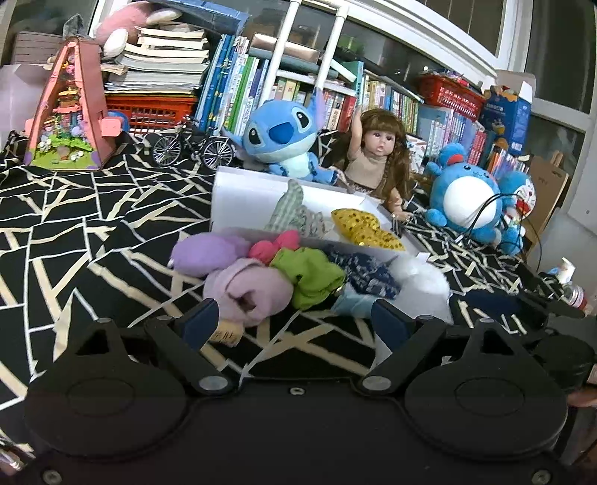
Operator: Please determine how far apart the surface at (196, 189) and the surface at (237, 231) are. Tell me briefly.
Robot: Just about 8 inches.
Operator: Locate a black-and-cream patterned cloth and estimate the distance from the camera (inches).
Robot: (93, 224), 10 inches
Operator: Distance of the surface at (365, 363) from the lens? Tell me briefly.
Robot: About 8 inches.
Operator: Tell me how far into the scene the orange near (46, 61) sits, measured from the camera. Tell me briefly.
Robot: I don't see the orange anywhere in the frame.
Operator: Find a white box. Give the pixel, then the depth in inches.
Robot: (238, 194), 17 inches
